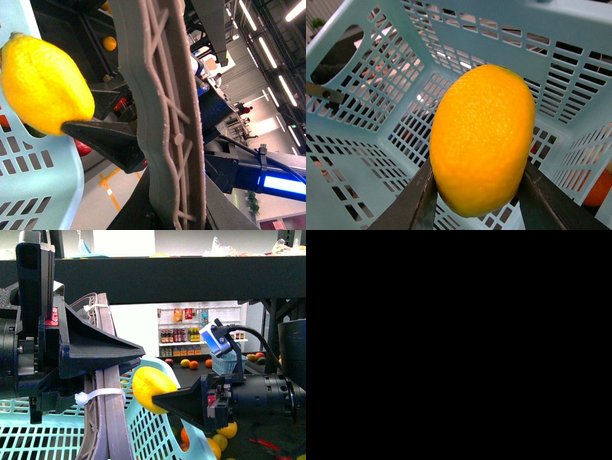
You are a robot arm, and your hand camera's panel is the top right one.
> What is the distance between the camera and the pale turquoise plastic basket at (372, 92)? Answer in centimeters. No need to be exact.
36 cm.
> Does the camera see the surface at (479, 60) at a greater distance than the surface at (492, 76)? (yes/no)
Yes.
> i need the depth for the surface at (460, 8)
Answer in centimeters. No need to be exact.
23 cm.
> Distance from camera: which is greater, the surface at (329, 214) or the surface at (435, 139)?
The surface at (329, 214).
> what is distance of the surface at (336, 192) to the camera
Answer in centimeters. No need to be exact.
22 cm.
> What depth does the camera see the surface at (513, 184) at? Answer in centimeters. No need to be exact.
7 cm.
